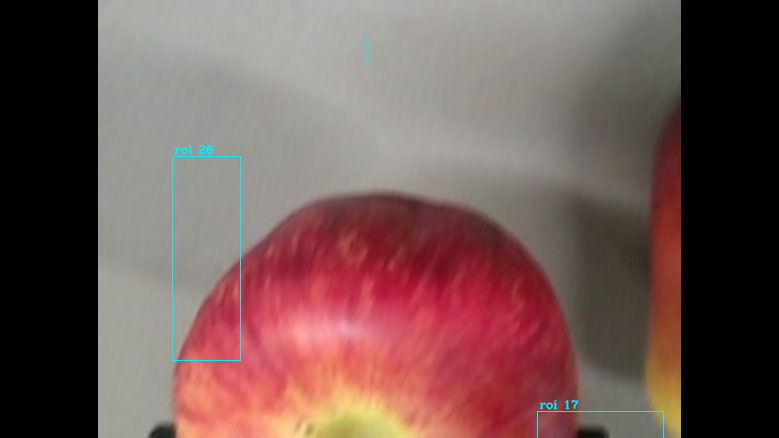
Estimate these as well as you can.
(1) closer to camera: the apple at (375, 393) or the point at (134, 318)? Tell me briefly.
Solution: the apple at (375, 393)
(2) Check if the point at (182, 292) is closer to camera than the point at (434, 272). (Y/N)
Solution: N
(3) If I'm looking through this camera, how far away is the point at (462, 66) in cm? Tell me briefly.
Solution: 24.2 centimeters from the camera.
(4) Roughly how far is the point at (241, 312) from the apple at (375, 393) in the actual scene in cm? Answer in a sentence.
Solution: It comes to 2.5 centimeters.
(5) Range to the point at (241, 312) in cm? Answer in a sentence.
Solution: Its depth is about 13.7 centimeters.
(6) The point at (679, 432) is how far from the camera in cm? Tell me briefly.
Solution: Maybe 22.4 centimeters.
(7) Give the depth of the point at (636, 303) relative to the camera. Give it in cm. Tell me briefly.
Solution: Approximately 25.3 centimeters.
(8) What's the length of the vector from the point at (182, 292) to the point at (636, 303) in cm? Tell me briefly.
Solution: Straight line: 14.0 centimeters.
